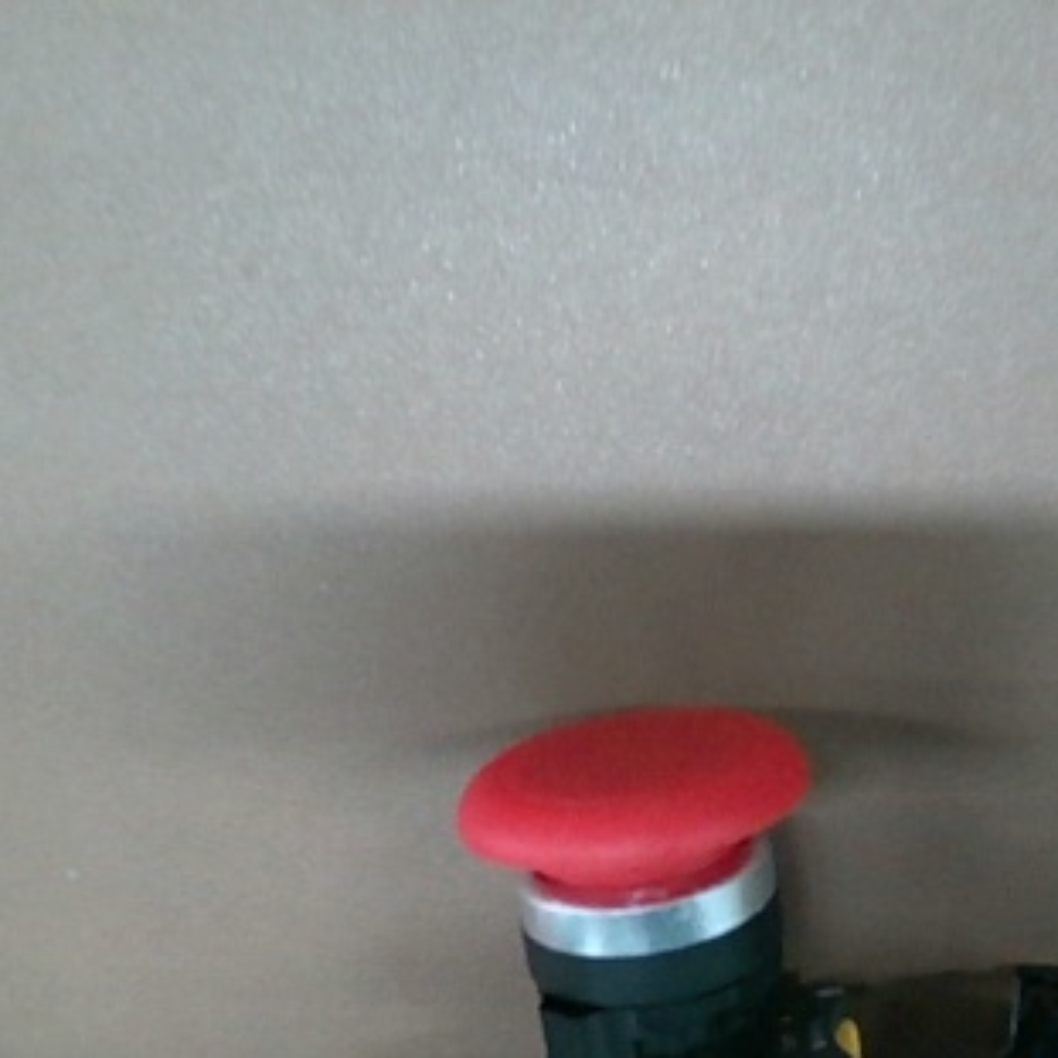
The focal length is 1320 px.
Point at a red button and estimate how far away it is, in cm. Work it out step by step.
Location: (637, 797)
Edge pixels: (464, 799), (801, 799)
Span in the image = 801 - 464 = 337 px
Physical span ≈ 3.6 cm
Distance from the camera = focal length · physical span / span in the image = 1320 · 3.6 / 337 = 14.1 cm
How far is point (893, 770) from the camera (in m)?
0.162
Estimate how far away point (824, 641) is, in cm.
15.9
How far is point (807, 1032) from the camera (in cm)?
14.5
